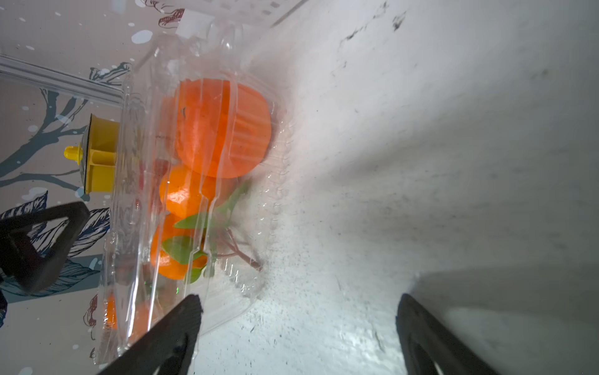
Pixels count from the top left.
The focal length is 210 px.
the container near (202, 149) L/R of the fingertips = left
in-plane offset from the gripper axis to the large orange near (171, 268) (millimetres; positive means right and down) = [-114, 59]
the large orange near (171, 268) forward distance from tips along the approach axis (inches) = 2.9
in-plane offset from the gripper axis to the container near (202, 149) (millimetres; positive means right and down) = [-67, -44]
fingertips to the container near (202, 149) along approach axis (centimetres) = 7.7
